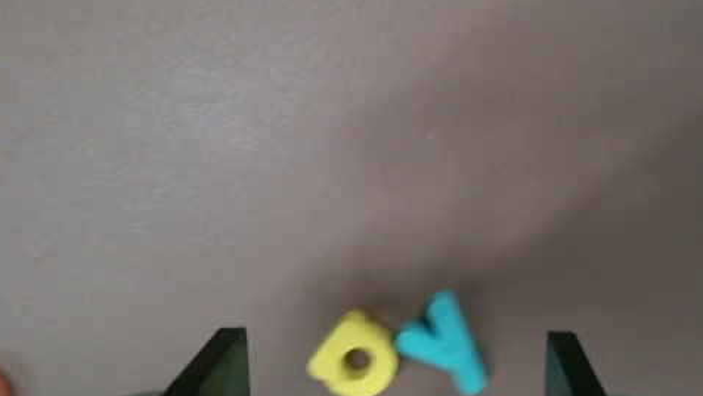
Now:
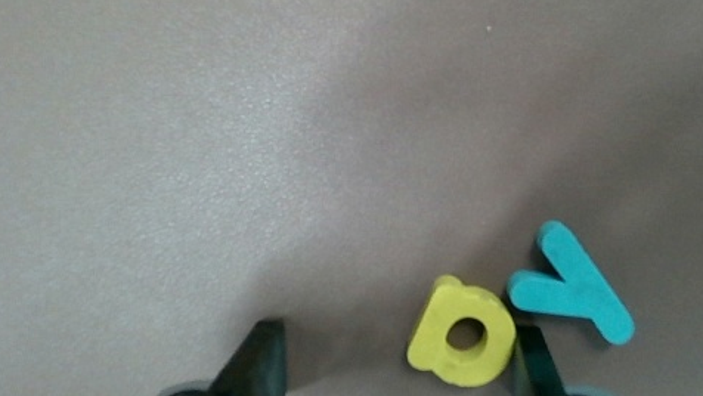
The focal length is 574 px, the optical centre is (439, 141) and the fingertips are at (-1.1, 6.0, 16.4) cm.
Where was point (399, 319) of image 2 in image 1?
[309, 336]
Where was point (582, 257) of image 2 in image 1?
[459, 324]
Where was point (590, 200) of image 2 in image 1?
[477, 281]
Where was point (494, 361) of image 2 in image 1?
[373, 385]
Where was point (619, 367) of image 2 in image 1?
out of view
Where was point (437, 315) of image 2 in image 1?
[339, 341]
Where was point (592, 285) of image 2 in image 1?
[460, 347]
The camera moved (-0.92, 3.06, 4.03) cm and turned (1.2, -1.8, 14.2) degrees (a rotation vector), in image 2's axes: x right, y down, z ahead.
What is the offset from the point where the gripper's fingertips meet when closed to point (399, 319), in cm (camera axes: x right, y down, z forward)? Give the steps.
Match in image 1: (309, 336)
Lens distortion: small
Corrected for the turn = (309, 336) rotated by (-1.2, 1.8, -14.2) degrees = (380, 372)
Shift in y = 372 - 319 = 53 px
Pixels from centre = 372 - 141 = 231 px
Depth = (focal length * move down - pixels from centre * move ahead) / shift = (574 * 3.06 - 231 * 4.03) / 53 = (1756.44 - 930.93) / 53 = 825.51 / 53 = 15.6 cm
Right of the camera = (x - centre x) * depth / focal length = (399 - 439) * 15.6 / 574 = -1.1 cm
Down from the camera = (y - centre y) * depth / focal length = (319 - 141) * 15.6 / 574 = 4.8 cm
From the fingertips = (right, down, depth) - fingertips = (-1.1, 4.8, 15.6) - (-1.1, 6.0, 16.4) = (0.0, -1.2, -0.8) cm
If I closed now, would that point be between the fingertips? maybe
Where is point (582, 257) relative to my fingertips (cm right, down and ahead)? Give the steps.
Match in image 1: (459, 324)
Lens distortion: small
Corrected for the turn = (459, 324) rotated by (-1.2, 1.8, -14.2) degrees = (523, 325)
Shift in y = 325 - 257 = 68 px
Pixels from centre = 325 - 141 = 184 px
Depth = (focal length * move down - pixels from centre * move ahead) / shift = (574 * 3.06 - 184 * 4.03) / 68 = (1756.44 - 741.52) / 68 = 1014.92 / 68 = 14.9 cm
Right of the camera = (x - centre x) * depth / focal length = (582 - 439) * 14.9 / 574 = 3.7 cm
Down from the camera = (y - centre y) * depth / focal length = (257 - 141) * 14.9 / 574 = 3.0 cm
From the fingertips = (right, down, depth) - fingertips = (3.7, 3.0, 14.9) - (-1.1, 6.0, 16.4) = (4.8, -3.0, -1.5) cm
If I closed now, would that point be between the fingertips? no
